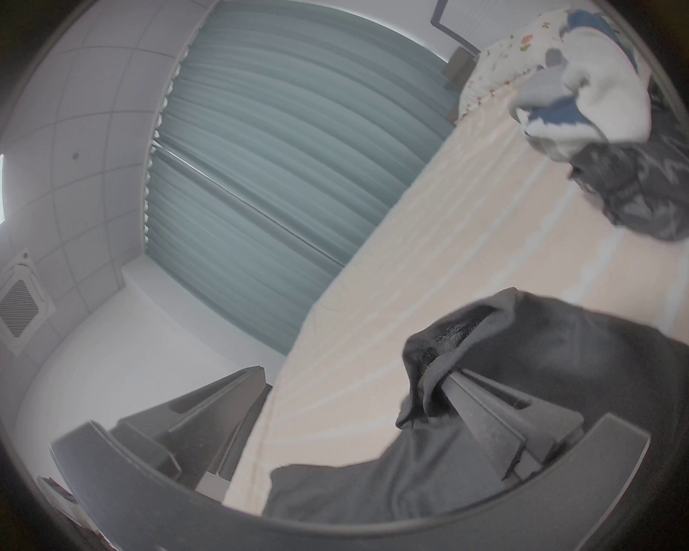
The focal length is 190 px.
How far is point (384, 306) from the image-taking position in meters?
0.39

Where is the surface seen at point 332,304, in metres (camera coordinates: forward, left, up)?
(0.868, 0.055, -0.136)

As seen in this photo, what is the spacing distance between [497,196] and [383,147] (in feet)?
3.70

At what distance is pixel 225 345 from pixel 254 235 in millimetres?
1404

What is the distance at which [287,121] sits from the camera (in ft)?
3.49

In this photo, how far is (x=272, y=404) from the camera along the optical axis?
69.9 cm

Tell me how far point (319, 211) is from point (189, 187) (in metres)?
1.35

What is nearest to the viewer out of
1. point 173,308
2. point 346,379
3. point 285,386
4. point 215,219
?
point 346,379

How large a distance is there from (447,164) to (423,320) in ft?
1.91

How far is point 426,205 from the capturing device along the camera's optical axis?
0.51 metres

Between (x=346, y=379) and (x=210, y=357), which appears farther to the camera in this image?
(x=210, y=357)

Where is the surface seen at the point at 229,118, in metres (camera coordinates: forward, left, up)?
(1.060, 0.922, 1.257)

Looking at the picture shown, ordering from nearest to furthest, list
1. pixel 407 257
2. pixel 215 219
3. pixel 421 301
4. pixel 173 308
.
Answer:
pixel 421 301 < pixel 407 257 < pixel 215 219 < pixel 173 308

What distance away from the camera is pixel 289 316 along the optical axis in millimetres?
1910

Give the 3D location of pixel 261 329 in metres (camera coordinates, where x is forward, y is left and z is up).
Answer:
(2.072, 0.982, -0.643)

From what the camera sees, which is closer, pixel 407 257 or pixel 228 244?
pixel 407 257

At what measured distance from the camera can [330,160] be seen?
3.862ft

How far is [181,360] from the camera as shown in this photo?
153.0cm

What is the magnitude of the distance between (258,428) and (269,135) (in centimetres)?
178.0

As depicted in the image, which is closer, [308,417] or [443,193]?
[308,417]

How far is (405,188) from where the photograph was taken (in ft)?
3.89

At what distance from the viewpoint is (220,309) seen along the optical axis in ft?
6.59

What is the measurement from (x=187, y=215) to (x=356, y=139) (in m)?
1.75
